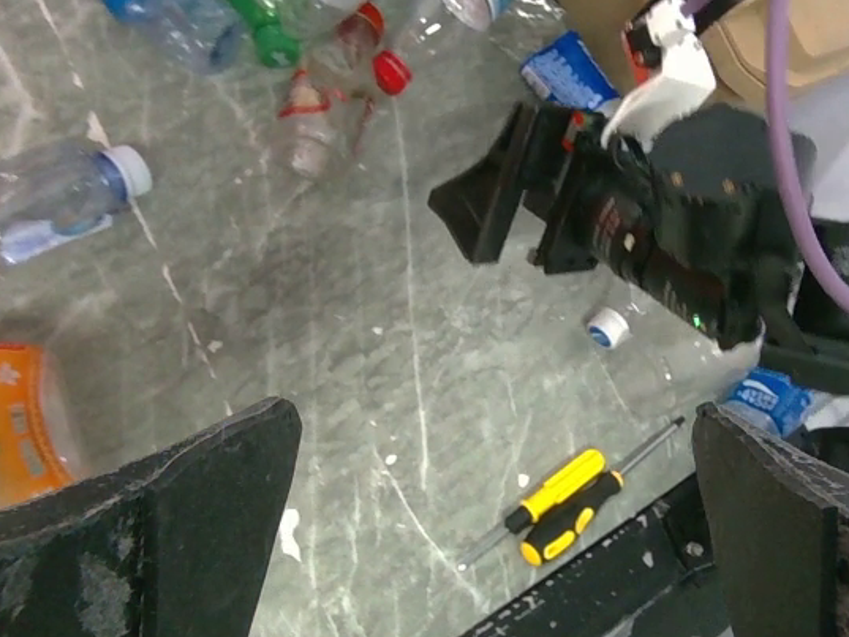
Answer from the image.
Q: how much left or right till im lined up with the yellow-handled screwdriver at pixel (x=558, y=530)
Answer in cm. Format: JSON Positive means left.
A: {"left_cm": -3.2}
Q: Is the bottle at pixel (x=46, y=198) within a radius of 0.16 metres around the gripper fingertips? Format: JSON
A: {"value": false}
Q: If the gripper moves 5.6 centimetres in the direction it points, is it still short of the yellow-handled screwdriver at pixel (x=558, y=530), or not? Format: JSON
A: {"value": true}
